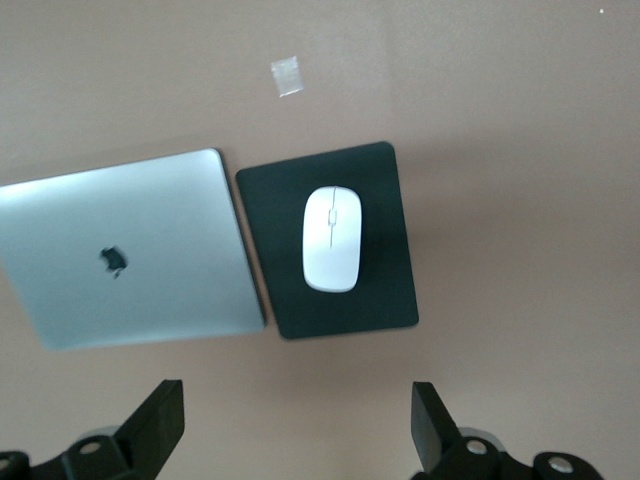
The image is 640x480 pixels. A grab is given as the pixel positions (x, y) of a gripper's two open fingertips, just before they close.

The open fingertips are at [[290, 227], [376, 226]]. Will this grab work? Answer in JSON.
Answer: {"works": true}

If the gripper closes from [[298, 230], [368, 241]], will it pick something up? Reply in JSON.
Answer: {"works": true}

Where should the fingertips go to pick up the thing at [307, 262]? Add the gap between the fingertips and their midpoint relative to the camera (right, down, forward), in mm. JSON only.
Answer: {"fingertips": [[295, 238], [370, 241]], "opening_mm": 78, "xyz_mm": [10, -5, 402]}

